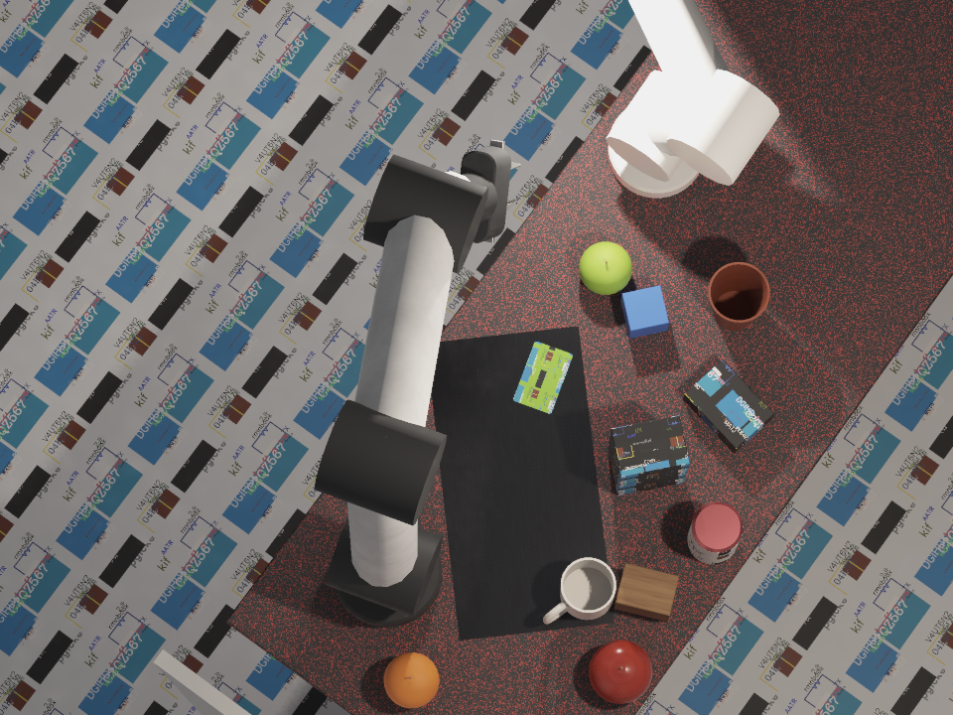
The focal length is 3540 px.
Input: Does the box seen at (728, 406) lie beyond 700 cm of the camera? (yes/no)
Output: no
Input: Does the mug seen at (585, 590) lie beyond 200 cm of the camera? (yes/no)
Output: yes
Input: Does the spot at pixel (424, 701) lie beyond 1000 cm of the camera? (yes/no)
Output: no
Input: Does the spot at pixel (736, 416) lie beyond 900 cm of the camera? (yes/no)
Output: no
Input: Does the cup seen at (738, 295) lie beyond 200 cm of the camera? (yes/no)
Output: yes
